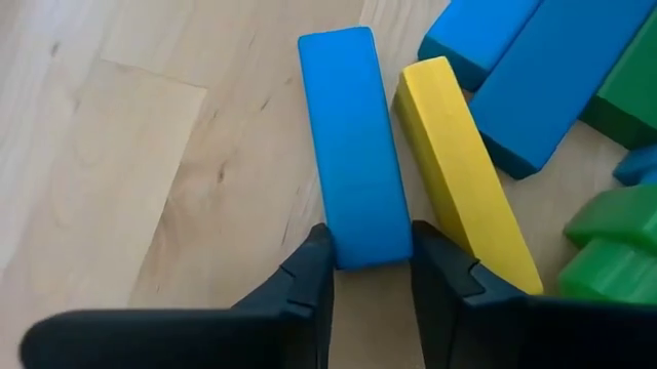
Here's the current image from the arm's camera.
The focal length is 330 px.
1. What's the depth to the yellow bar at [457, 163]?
Around 8.9 centimetres.
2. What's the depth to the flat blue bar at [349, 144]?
Around 9.8 centimetres.
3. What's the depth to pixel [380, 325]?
Around 10.5 centimetres.
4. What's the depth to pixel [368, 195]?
Around 9.5 centimetres.
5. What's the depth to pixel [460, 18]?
Around 10.5 centimetres.
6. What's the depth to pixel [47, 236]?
Around 11.6 centimetres.
